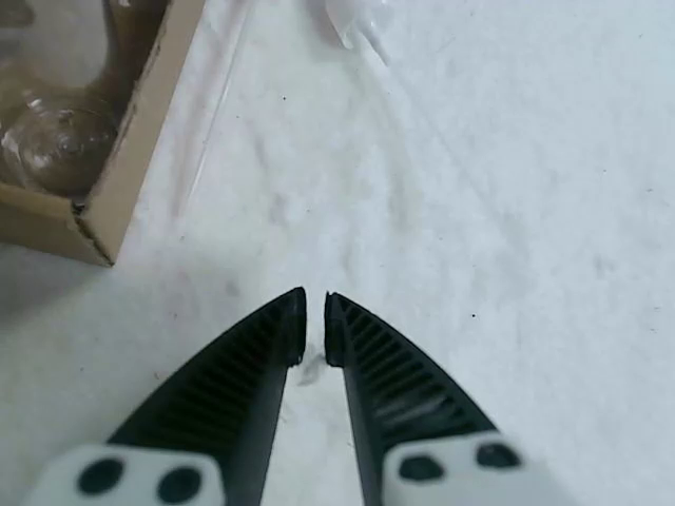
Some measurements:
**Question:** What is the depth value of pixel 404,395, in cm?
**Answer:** 9.8

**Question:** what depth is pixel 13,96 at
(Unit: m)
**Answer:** 0.172

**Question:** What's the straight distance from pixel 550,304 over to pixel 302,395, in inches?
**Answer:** 5.0

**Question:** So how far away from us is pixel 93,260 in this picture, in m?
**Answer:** 0.169

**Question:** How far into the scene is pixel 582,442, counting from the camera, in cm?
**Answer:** 21.5

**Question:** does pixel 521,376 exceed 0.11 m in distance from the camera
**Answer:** Yes

